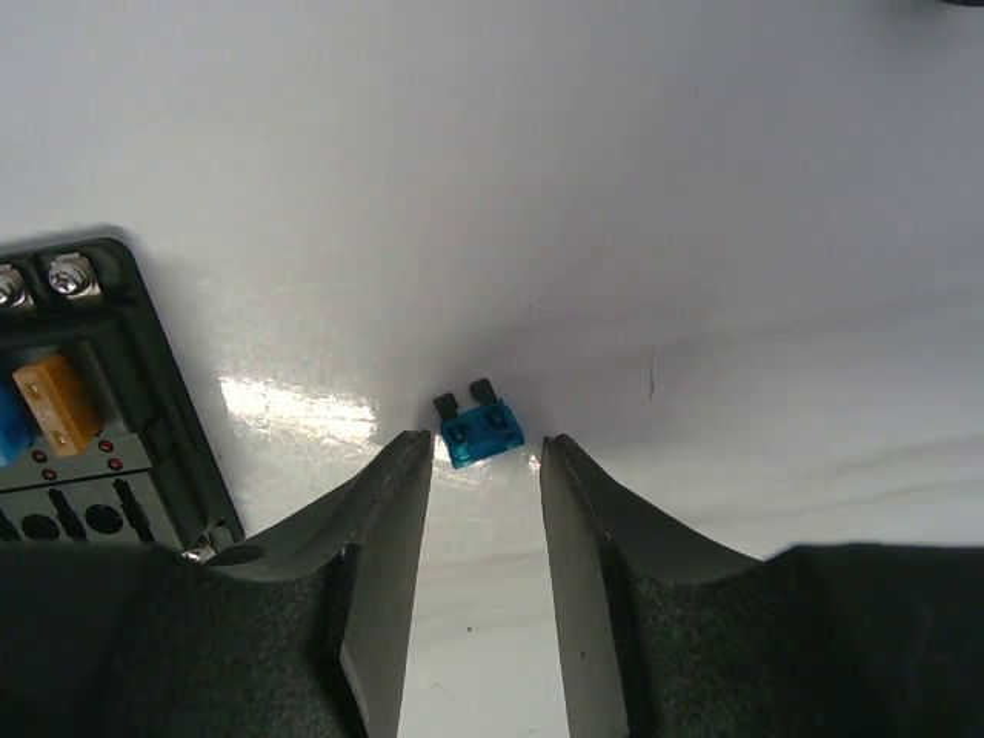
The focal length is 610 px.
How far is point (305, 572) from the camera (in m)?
0.063
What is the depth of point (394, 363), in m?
0.146
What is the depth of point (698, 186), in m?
0.131
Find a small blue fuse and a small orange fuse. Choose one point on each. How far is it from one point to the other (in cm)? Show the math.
Small blue fuse: at (477, 434), depth ≈ 14.9 cm
Small orange fuse: at (56, 395), depth ≈ 11.9 cm
Offset in the image plane ≈ 8.4 cm
Depth offset = 14.9 - 11.9 = 3.0 cm
Distance = sqrt(offset in the image plane^2 + depth offset^2) = sqrt(8.4^2 + 3.0^2) = 8.9 cm
